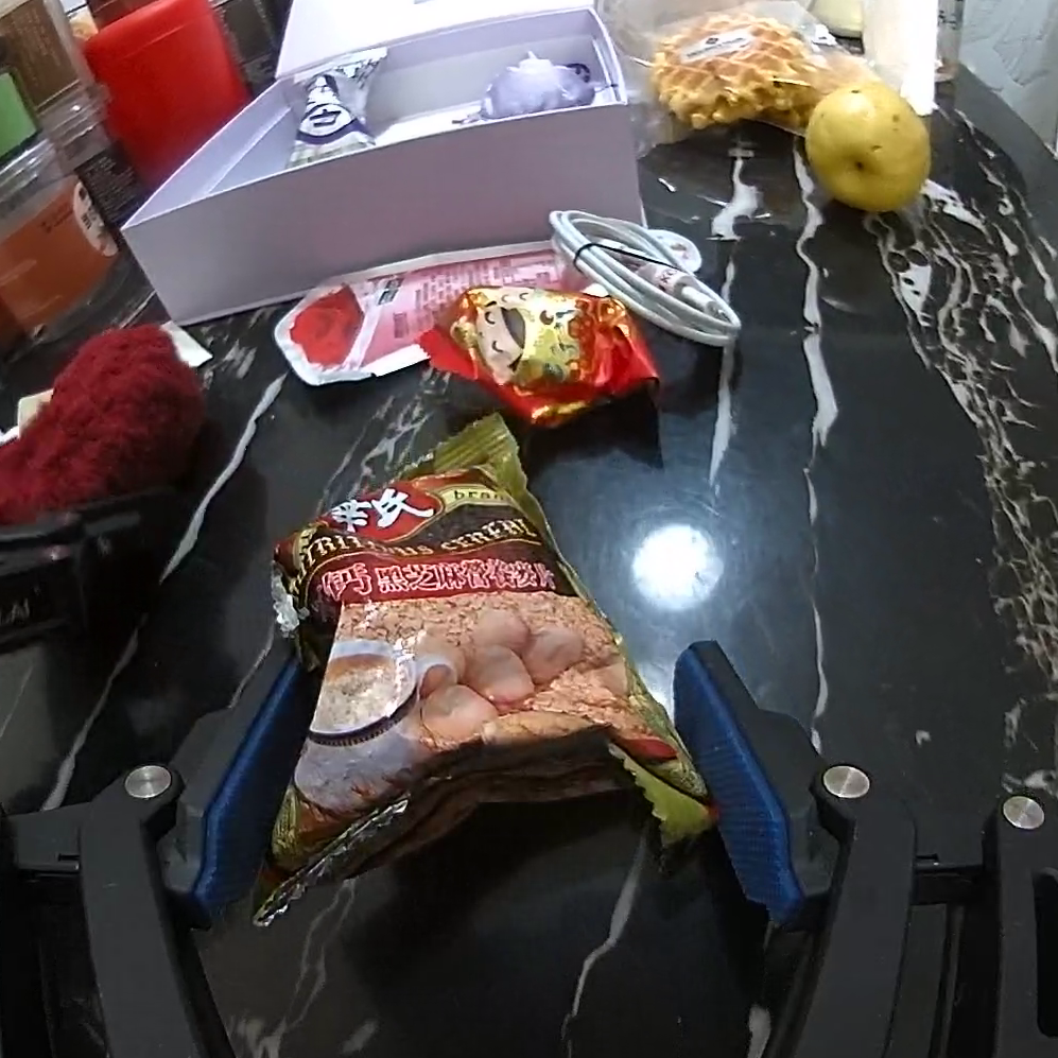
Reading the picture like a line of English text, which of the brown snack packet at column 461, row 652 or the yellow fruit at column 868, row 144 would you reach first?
The brown snack packet.

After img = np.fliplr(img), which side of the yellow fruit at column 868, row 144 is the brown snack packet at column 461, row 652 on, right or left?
Right.

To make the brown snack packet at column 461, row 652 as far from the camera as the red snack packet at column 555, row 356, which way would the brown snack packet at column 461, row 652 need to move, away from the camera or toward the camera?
Away from the camera.

